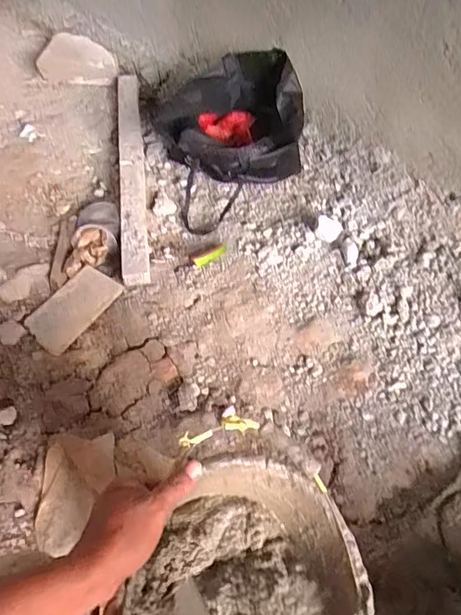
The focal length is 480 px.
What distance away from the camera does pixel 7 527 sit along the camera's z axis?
679mm

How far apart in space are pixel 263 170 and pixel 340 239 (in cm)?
24.6

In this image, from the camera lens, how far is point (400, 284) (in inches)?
37.08

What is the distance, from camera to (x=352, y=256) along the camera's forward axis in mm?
993

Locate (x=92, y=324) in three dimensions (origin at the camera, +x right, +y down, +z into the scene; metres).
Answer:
(-0.259, 0.033, 0.909)

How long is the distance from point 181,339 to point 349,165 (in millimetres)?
587

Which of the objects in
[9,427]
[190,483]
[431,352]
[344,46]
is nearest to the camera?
[190,483]

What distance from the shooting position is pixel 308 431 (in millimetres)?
807

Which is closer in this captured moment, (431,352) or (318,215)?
(431,352)

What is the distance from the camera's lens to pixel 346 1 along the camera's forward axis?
1.005 m

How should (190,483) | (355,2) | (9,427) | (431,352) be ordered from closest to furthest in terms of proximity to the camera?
(190,483)
(9,427)
(431,352)
(355,2)

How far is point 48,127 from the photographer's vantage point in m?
1.195

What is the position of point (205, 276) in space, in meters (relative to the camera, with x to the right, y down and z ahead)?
(-0.052, -0.064, 0.983)

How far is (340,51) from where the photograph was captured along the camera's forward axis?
1126mm

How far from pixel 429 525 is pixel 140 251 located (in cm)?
68.6

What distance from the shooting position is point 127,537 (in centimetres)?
41.4

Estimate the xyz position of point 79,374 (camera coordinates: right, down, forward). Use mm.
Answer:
(-266, 118, 850)

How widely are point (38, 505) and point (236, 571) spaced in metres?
0.329

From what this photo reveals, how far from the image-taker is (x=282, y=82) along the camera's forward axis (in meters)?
1.127

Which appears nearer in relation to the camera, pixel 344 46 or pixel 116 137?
pixel 344 46

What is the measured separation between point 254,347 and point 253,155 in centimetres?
43.5

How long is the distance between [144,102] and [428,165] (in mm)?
788
